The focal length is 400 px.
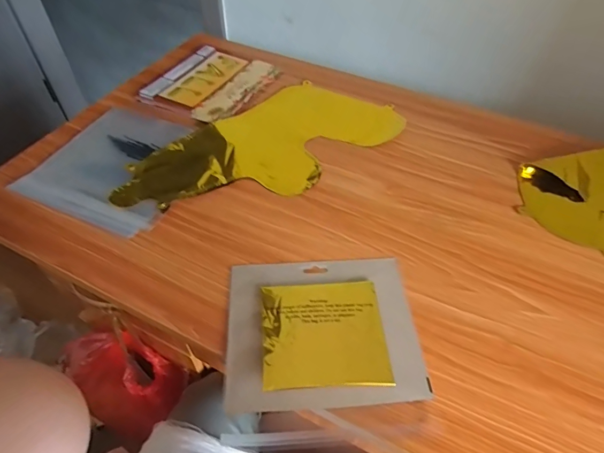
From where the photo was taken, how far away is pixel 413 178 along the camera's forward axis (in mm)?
558

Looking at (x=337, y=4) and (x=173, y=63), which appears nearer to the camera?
(x=173, y=63)

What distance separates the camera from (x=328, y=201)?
53.1 centimetres

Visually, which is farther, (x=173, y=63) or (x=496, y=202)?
(x=173, y=63)

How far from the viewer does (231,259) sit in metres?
0.476

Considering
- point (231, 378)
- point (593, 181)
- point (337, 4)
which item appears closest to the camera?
point (231, 378)

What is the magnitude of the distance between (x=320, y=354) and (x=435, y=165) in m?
0.334

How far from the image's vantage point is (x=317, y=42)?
108.9 cm

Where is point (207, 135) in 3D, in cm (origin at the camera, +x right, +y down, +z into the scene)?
(-14.0, -13.4, 59.7)

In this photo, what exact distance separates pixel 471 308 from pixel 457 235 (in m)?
0.102

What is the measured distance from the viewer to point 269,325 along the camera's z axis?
1.337 feet

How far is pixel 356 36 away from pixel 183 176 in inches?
28.39

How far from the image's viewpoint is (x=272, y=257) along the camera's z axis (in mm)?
487

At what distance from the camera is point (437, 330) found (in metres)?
0.416

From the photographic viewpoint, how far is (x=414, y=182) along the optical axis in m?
0.555

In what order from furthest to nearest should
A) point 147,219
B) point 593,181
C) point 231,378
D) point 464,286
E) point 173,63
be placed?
point 173,63 > point 593,181 > point 147,219 > point 464,286 > point 231,378

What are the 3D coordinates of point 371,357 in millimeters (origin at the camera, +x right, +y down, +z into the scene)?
(67, 127, 389)

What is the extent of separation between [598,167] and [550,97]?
1.603 feet

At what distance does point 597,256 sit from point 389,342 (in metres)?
0.290

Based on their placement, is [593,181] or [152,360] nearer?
[593,181]

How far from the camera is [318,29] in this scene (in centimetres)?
107.3

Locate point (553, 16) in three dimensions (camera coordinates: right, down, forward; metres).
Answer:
(0.587, -0.490, 0.947)

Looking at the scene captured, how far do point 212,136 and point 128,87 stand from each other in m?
0.216
